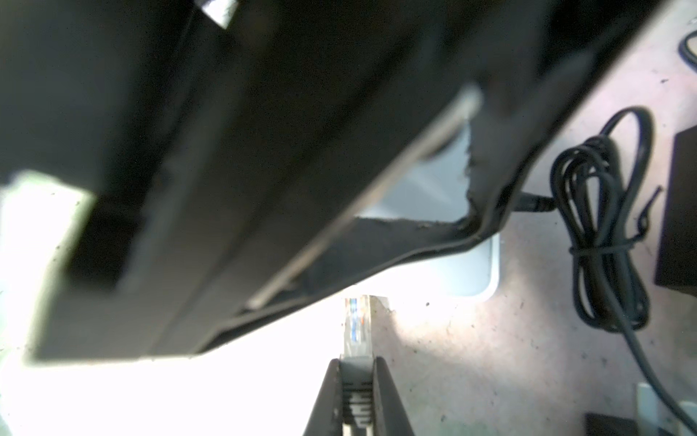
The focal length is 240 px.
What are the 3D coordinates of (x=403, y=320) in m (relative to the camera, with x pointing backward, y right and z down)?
(-0.109, 0.022, 0.038)

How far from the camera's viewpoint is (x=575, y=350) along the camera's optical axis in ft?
0.34

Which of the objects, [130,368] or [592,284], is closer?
[592,284]

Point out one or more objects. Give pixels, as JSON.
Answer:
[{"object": "clear-tipped network plug", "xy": [358, 324]}]

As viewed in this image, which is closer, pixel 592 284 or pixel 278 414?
pixel 592 284

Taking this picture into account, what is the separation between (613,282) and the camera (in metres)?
0.08

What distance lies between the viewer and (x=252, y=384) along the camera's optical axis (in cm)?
11.1

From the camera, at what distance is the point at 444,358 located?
0.347 ft

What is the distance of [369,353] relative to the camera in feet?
0.29

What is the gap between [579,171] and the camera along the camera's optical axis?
0.09m

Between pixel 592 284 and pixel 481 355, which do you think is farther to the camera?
pixel 481 355

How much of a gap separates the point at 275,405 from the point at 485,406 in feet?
0.29

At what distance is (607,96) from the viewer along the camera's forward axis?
0.12 metres

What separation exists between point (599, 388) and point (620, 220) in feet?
0.22

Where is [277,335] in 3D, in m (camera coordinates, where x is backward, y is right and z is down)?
(-0.113, -0.035, 0.046)

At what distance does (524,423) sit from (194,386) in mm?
144

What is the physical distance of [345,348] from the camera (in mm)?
90
